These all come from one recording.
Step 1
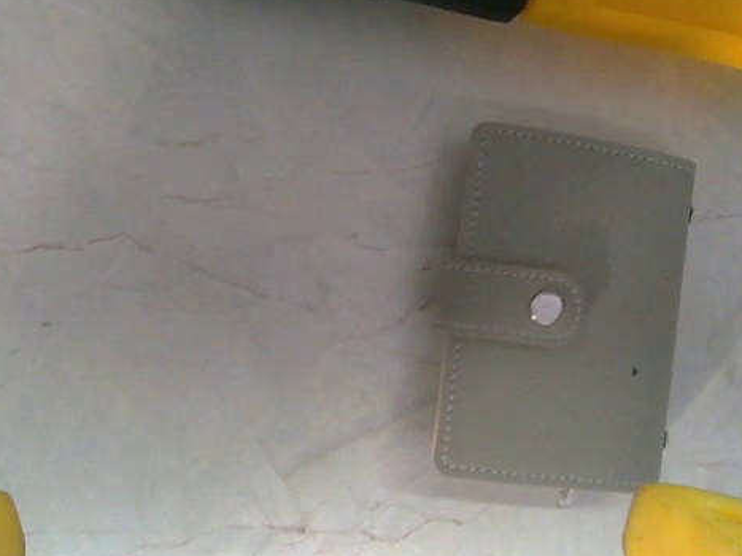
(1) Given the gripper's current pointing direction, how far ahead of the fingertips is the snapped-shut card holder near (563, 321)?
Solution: 8.8 centimetres
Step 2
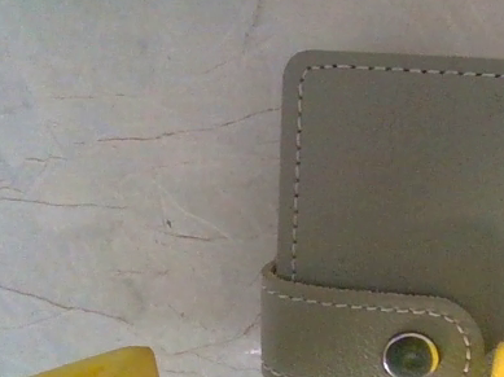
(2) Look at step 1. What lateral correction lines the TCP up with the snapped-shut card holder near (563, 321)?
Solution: 7.0 centimetres to the right
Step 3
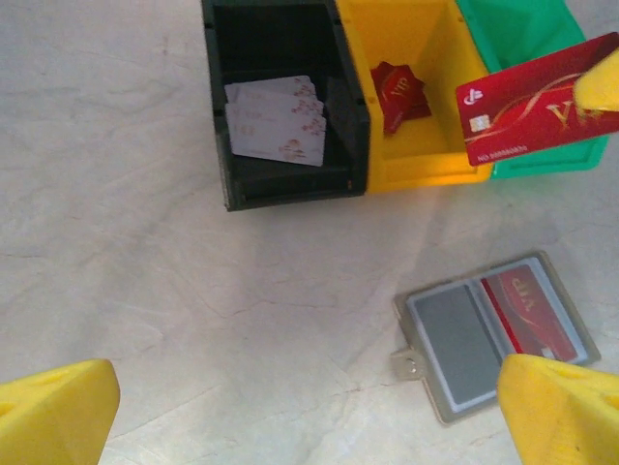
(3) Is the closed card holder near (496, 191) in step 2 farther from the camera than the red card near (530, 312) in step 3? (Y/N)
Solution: N
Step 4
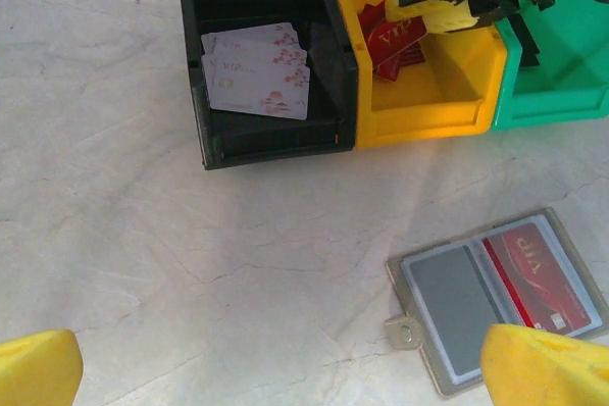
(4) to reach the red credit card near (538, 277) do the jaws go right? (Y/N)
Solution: Y
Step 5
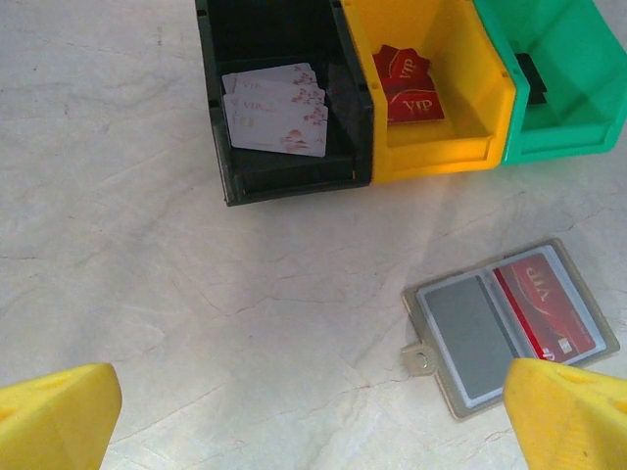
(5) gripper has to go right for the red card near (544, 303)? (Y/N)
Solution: Y
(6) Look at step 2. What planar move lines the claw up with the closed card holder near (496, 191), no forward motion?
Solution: 2.9 centimetres to the right, 3.3 centimetres up
